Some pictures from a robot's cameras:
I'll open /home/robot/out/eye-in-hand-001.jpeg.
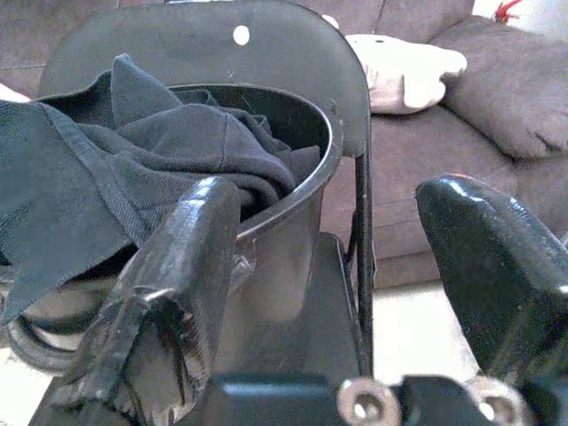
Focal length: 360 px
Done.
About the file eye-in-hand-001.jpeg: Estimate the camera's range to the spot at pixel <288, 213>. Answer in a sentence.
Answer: Along the camera's viewing axis, the spot at pixel <288, 213> is 21.2 cm out.
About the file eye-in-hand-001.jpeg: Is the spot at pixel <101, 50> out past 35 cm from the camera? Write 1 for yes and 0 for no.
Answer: 1
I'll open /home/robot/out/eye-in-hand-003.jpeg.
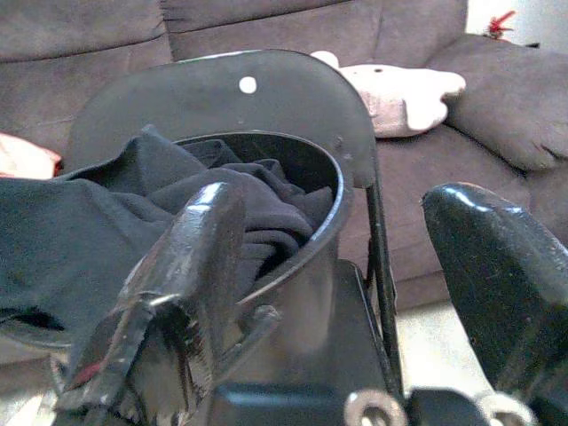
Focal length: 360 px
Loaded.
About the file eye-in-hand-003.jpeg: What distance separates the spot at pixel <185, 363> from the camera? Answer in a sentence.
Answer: The spot at pixel <185, 363> has a depth from the camera of 6.4 cm.
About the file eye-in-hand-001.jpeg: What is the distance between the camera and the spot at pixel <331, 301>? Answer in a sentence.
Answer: The estimated depth of the spot at pixel <331, 301> from the camera is 53.5 cm.
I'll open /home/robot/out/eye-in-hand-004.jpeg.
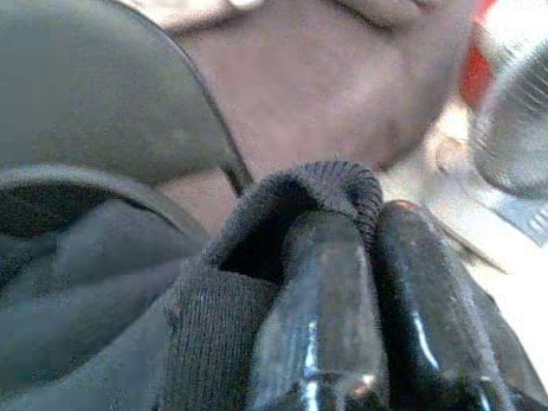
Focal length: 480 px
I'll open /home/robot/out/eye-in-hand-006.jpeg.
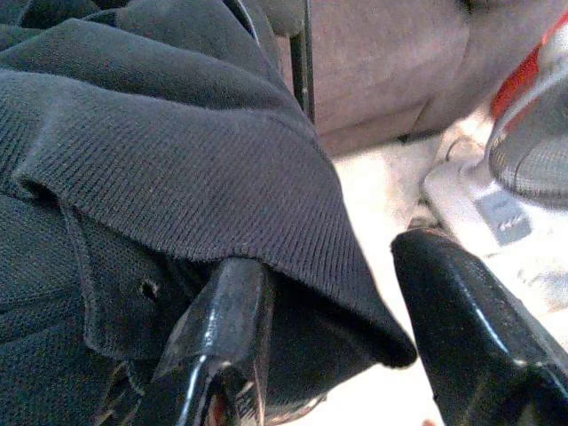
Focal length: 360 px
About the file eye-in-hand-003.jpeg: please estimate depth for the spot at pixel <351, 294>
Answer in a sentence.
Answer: The z-distance from the camera to the spot at pixel <351, 294> is 60.9 cm.
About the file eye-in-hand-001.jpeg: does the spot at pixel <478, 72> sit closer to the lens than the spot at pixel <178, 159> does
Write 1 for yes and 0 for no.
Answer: 0
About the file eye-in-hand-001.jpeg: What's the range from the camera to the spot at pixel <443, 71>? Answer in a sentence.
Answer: The camera sees the spot at pixel <443, 71> at a depth of 79.1 cm.
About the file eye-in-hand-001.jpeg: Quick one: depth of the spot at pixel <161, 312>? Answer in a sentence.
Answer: The distance between the lens and the spot at pixel <161, 312> is 5.7 cm.
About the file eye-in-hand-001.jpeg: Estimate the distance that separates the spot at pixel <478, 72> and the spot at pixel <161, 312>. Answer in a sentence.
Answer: The real-world distance between the spot at pixel <478, 72> and the spot at pixel <161, 312> is approximately 95.3 cm.
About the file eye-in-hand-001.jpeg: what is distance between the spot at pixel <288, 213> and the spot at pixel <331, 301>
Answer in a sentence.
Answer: The 3D distance between the spot at pixel <288, 213> and the spot at pixel <331, 301> comes to 35.6 cm.
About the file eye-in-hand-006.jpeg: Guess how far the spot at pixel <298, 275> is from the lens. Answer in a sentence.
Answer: Along the camera's viewing axis, the spot at pixel <298, 275> is 8.6 cm out.
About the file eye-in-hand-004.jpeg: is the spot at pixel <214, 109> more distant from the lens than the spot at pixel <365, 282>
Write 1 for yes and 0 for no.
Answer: 1
